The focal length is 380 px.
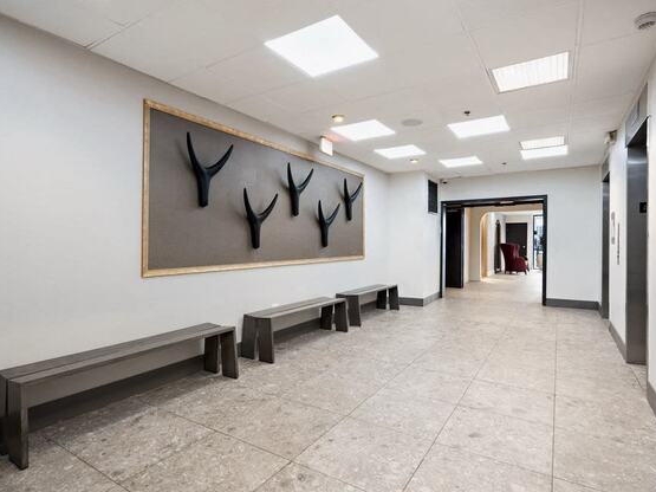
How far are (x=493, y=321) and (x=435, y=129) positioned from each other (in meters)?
3.38

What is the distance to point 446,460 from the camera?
225 cm

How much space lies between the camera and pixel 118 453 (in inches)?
91.7

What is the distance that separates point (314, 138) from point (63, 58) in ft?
10.3

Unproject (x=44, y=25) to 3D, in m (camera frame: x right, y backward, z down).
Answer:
(-1.96, -2.60, -1.52)

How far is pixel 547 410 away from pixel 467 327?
9.72 feet

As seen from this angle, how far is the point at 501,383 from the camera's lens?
11.5ft

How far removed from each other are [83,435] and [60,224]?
4.93 feet

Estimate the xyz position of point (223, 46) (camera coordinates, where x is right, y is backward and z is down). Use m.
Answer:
(-0.80, -2.90, -1.53)

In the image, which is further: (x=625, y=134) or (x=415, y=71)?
(x=625, y=134)

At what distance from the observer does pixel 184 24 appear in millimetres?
2609

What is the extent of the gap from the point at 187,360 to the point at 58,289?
1.39 m

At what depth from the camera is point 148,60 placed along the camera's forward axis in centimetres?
311

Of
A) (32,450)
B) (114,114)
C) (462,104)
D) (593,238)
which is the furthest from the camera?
(593,238)

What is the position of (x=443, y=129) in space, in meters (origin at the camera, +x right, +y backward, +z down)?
(1.51, -4.93, -1.52)

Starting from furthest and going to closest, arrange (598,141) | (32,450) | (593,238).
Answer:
(593,238) → (598,141) → (32,450)

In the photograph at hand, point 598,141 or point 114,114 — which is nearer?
point 114,114

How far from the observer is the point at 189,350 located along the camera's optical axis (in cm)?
377

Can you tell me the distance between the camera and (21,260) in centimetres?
259

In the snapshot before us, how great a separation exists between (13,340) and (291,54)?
2.90 metres

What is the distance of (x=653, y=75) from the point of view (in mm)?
3061

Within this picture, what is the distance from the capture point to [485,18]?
100 inches

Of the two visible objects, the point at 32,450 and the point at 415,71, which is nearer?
the point at 32,450
